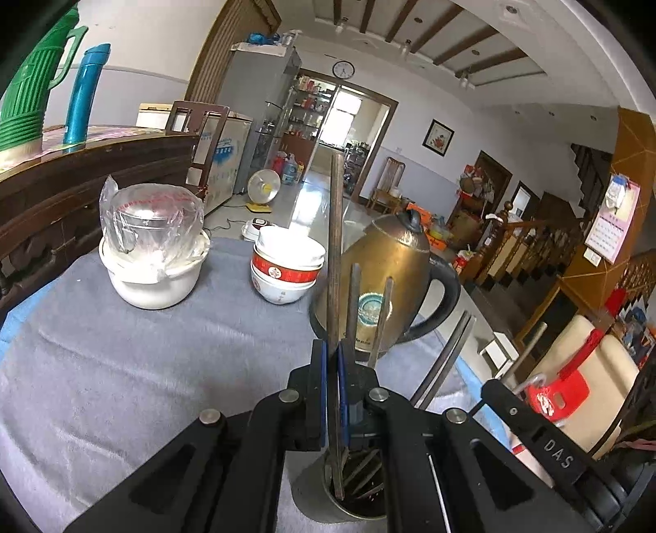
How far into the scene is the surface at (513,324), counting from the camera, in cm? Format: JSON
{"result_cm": 202.8}
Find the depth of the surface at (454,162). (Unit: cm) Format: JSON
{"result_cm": 392.8}
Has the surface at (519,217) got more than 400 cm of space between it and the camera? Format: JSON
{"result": false}
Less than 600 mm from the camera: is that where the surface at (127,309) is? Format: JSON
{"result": true}
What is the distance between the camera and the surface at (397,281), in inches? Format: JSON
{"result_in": 13.1}
